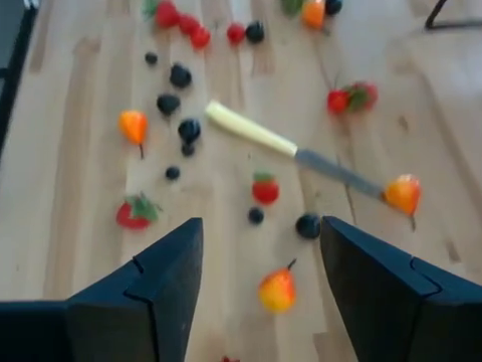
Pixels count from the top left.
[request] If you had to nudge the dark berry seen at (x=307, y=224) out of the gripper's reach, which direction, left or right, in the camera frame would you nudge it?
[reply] right
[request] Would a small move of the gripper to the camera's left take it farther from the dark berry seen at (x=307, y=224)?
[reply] yes
